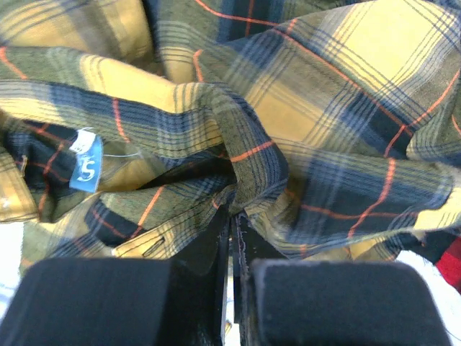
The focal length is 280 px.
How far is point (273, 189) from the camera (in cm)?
13.6
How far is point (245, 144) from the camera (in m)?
0.12
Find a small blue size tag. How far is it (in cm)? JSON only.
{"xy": [87, 171], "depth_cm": 16.1}
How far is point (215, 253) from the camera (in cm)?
8.6
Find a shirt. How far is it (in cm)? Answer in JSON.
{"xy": [303, 114], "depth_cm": 17.7}
